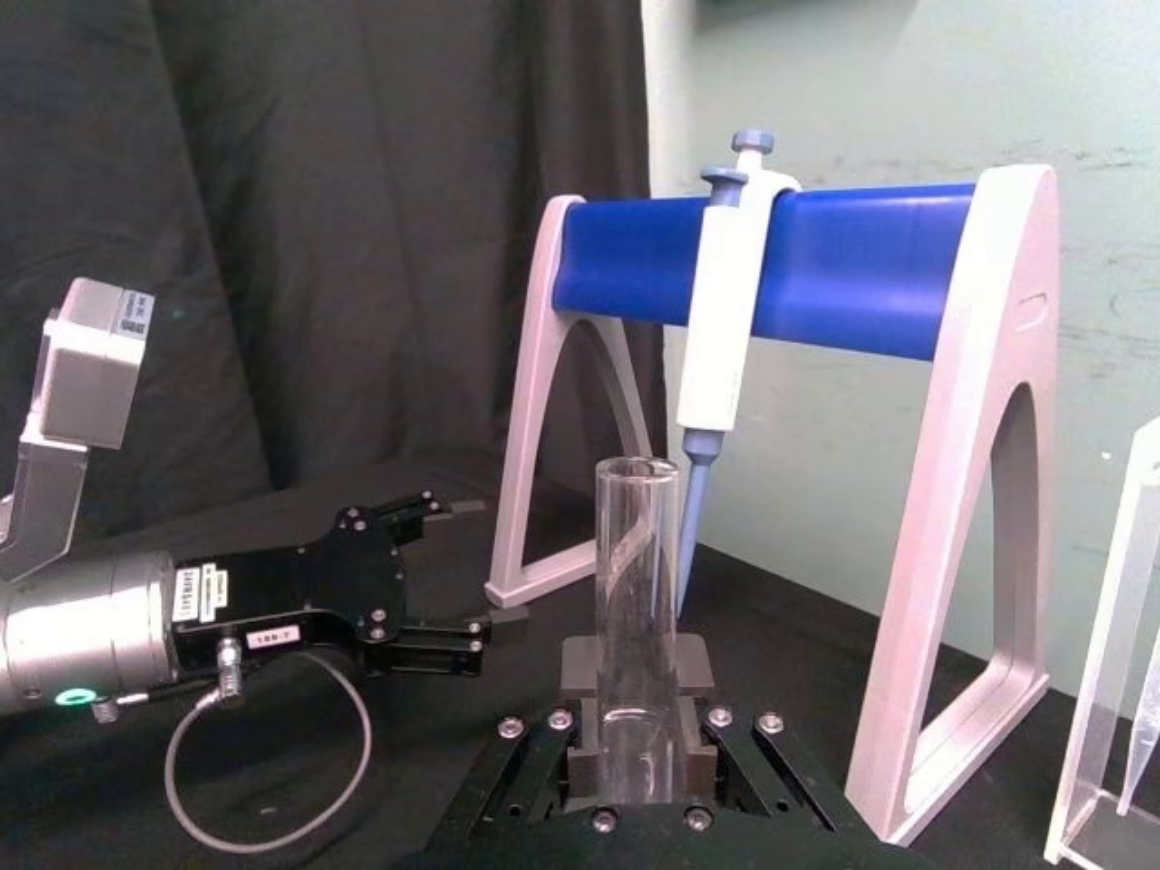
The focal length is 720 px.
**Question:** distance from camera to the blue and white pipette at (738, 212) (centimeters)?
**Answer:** 31.8 centimetres

